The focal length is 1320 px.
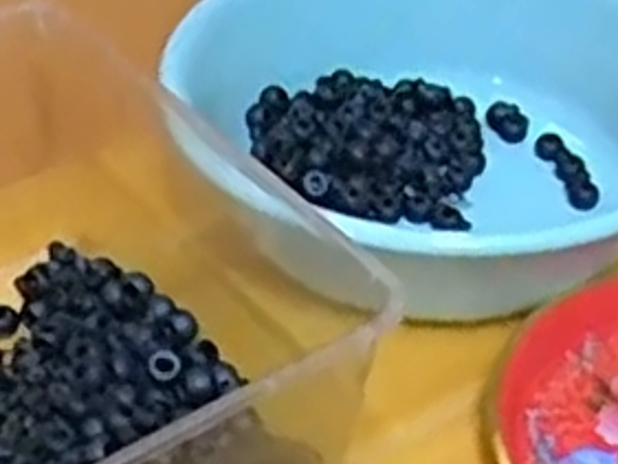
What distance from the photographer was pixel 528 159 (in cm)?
79.1

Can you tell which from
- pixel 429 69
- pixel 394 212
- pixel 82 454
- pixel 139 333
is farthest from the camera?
pixel 429 69

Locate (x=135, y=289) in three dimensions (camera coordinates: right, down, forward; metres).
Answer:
(-0.086, 0.028, 0.653)

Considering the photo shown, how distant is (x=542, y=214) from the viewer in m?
0.753

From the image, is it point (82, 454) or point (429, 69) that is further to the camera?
point (429, 69)

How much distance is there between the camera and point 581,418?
24.94 inches

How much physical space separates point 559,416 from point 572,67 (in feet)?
0.814

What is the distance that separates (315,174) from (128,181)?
107 mm

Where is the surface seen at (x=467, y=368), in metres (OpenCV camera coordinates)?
(0.079, 0.068, 0.658)

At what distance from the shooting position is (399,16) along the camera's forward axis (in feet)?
2.641

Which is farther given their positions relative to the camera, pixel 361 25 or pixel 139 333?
pixel 361 25

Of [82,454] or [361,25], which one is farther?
[361,25]

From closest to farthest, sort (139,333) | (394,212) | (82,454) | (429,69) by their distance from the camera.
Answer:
(82,454), (139,333), (394,212), (429,69)

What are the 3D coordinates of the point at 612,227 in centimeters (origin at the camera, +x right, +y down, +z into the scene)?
(14.1, -0.2, 61.1)

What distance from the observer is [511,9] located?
796 millimetres

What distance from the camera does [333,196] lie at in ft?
2.415

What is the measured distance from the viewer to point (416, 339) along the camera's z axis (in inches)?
26.17

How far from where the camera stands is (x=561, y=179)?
2.562 ft

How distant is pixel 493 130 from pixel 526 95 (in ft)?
0.096

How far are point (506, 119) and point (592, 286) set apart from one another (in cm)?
17.2

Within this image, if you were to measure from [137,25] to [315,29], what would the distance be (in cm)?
12.8

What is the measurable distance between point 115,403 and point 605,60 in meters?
0.363

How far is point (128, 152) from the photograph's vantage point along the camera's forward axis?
753 millimetres
